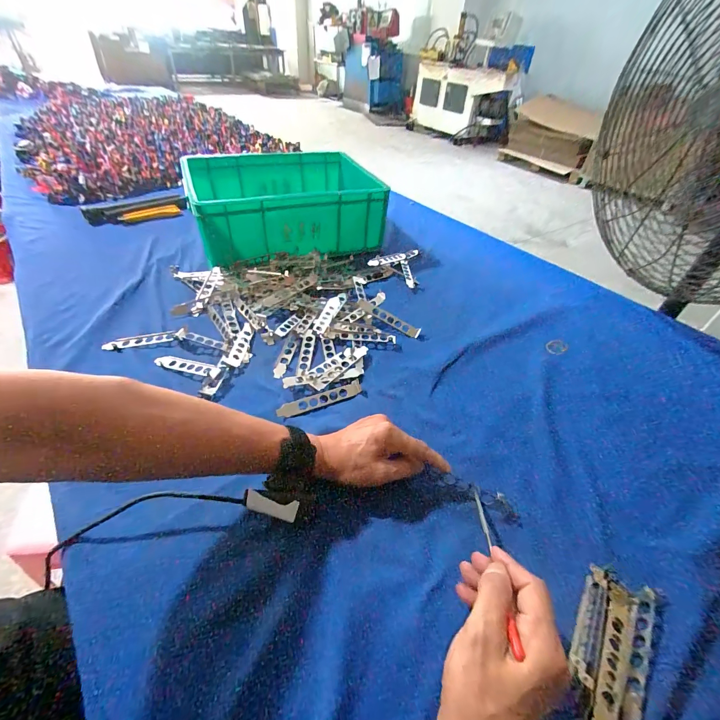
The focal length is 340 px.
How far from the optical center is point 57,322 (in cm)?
58.9

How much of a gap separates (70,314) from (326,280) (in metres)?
0.462

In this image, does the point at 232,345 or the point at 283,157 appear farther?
the point at 283,157

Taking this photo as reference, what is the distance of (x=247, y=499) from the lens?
34.4 centimetres

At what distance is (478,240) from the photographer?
0.889m

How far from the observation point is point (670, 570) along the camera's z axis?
1.131 feet

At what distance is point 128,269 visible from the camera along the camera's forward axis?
72.9 centimetres

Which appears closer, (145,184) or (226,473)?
(226,473)

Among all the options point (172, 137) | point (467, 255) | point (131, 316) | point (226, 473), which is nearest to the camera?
point (226, 473)

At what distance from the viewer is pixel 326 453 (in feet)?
1.189

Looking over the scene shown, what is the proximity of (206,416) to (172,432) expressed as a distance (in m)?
0.032

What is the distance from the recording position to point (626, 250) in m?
0.658

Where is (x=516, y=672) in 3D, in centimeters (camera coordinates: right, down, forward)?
(10.0, 20.0, 21.9)

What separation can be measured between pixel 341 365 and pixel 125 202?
33.96 inches

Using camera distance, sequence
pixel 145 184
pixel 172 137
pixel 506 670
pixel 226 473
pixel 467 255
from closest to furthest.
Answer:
pixel 506 670
pixel 226 473
pixel 467 255
pixel 145 184
pixel 172 137

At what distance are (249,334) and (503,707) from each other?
0.529 m

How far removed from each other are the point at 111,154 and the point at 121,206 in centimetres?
38.8

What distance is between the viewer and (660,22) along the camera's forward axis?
57.1cm

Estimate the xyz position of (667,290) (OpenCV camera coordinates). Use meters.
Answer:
(0.579, -0.130, 0.645)

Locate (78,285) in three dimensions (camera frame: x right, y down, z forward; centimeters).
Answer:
(-55.8, -14.7, 68.0)

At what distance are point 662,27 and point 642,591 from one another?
84.1 cm

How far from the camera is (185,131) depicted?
4.775 feet

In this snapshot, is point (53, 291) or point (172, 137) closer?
point (53, 291)
